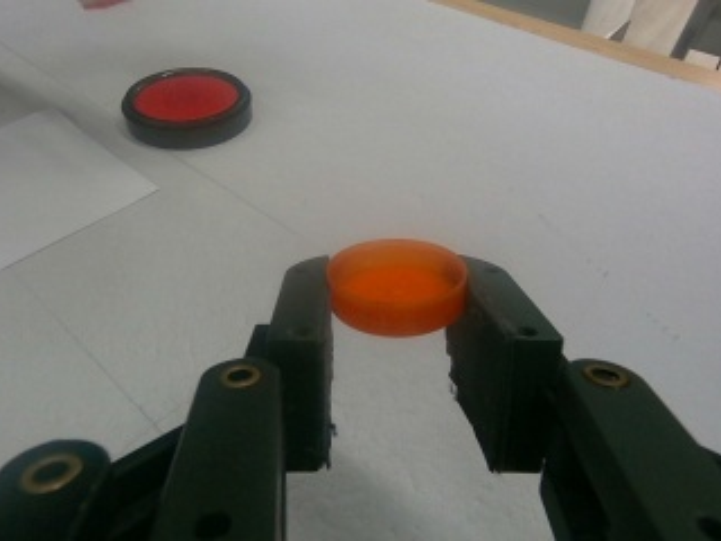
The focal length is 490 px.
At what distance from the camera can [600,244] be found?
0.22m

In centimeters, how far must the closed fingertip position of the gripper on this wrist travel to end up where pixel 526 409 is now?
4.9

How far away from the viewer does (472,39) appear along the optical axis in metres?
0.37

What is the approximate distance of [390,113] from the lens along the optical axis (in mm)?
288

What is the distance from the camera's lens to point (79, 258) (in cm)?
19.4

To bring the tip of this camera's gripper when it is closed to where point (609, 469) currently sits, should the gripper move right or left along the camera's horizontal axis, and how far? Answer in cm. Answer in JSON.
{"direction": "right", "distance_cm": 2.0}

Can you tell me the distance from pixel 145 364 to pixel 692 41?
5.570 ft

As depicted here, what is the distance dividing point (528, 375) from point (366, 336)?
11.2 cm

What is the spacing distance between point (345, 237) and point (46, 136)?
0.568 ft

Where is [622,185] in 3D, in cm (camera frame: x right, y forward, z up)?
(13.4, 25.2, 4.3)

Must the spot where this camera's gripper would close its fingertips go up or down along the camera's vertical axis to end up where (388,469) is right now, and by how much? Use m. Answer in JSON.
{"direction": "down", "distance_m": 0.050}

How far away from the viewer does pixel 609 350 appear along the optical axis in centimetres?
17.9

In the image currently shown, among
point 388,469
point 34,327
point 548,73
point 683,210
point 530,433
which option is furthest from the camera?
point 548,73

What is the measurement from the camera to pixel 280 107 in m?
0.28

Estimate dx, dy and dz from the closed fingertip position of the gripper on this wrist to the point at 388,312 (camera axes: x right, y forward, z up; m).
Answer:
(-0.001, -0.033, 0.002)

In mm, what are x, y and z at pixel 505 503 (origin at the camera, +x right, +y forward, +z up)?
(41, 140, -67)

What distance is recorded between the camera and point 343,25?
376 mm

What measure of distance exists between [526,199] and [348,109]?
4.64 inches

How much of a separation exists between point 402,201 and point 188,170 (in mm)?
106

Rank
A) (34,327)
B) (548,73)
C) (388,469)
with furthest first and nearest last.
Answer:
(548,73) → (34,327) → (388,469)

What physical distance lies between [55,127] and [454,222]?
216 mm

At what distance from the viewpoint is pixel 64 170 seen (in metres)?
0.23

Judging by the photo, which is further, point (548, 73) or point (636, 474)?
point (548, 73)

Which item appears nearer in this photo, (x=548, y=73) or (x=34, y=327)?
(x=34, y=327)

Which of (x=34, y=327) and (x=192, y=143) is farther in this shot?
(x=192, y=143)

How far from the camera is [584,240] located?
0.725 feet

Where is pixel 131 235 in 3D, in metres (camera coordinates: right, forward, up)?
(-0.097, 0.204, 0.015)
